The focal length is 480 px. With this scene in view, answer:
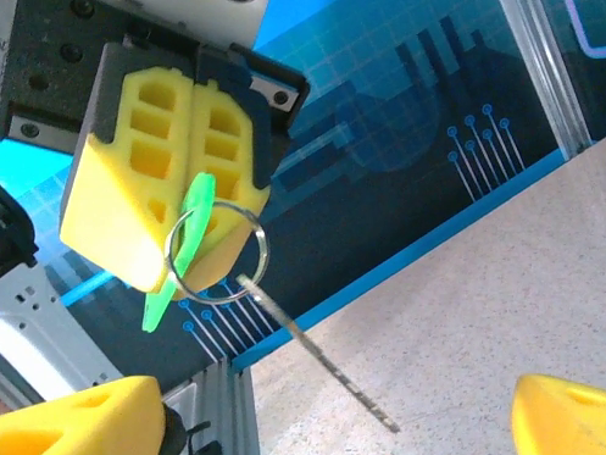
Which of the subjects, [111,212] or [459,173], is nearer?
[111,212]

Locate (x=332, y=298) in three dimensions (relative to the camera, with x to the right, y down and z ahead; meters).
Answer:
(0.052, 0.125, 0.844)

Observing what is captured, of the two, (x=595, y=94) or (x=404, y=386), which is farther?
(x=595, y=94)

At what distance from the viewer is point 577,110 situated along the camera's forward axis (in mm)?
798

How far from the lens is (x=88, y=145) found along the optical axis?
0.121 metres

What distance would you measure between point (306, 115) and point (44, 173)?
1.326 ft

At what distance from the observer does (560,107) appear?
0.806 metres

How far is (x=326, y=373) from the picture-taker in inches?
25.31

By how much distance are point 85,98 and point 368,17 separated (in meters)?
0.666

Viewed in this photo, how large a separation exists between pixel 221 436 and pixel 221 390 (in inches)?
4.33

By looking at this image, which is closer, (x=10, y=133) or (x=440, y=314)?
(x=10, y=133)

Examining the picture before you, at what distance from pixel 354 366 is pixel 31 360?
366 mm

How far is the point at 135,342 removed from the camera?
81.3 centimetres

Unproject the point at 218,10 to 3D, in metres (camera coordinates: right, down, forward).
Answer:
(-0.028, -0.074, 0.162)

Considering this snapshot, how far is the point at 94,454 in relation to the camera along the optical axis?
0.072m

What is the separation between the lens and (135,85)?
0.448 feet

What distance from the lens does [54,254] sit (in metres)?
0.755

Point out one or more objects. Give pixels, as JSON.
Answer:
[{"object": "key", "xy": [316, 351]}, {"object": "keyring", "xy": [218, 255]}]
